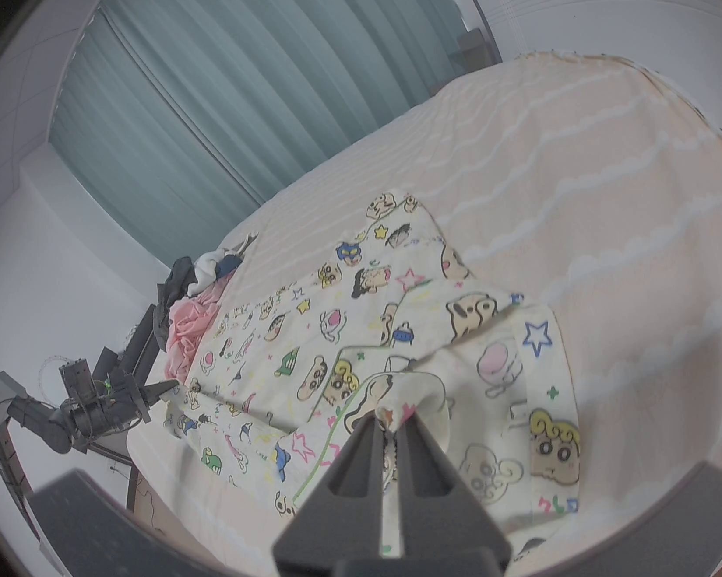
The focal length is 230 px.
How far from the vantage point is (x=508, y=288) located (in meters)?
0.17

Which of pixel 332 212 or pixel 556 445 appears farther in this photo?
pixel 332 212

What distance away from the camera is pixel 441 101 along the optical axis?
1.635 feet

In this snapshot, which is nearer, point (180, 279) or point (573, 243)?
point (573, 243)

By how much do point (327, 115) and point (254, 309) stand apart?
1304mm

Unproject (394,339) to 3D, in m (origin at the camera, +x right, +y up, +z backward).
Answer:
(0.028, -0.044, -0.190)

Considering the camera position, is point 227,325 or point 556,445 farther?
point 227,325

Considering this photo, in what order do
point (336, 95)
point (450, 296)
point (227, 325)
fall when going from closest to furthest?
1. point (450, 296)
2. point (227, 325)
3. point (336, 95)

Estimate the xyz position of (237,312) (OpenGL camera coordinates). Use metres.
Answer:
(-0.275, -0.051, -0.471)

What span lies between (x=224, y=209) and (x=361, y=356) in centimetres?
196.5

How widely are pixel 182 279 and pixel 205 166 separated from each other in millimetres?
1272

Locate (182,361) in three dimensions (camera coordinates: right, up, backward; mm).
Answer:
(-475, -187, -500)

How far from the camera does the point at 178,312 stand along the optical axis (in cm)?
55.5

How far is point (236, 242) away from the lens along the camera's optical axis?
3.561 feet

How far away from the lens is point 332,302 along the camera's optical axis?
0.992 feet

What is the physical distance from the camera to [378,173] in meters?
0.54

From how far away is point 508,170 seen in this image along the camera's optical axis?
0.728ft

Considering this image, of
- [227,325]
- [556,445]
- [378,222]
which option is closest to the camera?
[556,445]

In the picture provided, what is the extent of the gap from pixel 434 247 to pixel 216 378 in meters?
0.44

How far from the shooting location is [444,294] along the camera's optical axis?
0.597ft

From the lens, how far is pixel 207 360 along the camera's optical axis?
42.6 centimetres

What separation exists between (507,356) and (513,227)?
0.13 metres

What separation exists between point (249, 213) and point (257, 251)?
1.20 metres
